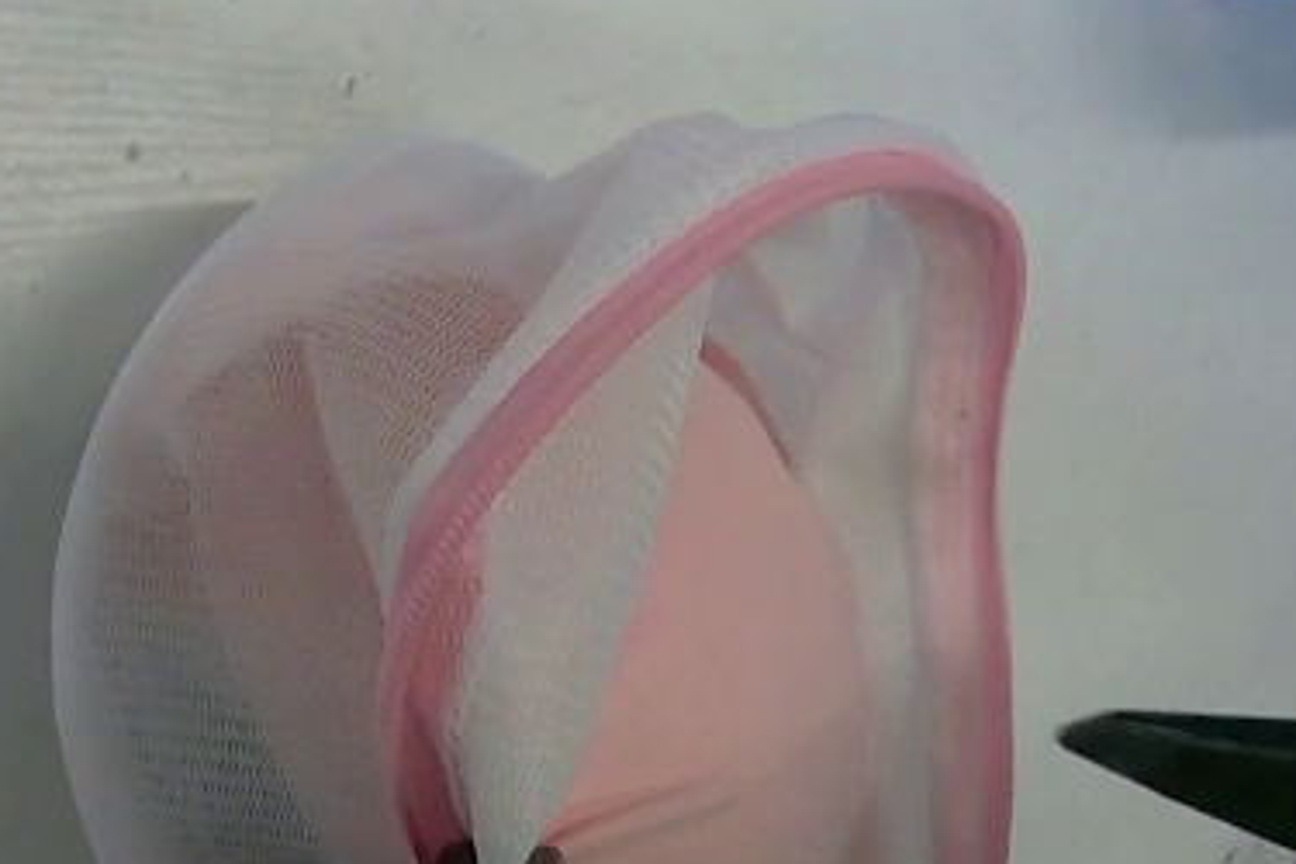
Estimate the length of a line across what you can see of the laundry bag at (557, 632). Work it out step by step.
True span ≈ 13.6 cm
Opposite edges: (53, 622), (1006, 642)
Apparent span = √((1006 − 53)² + (642 − 622)²) = 953 px
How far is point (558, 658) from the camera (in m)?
0.13
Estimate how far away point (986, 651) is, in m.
0.20
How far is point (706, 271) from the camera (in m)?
0.14
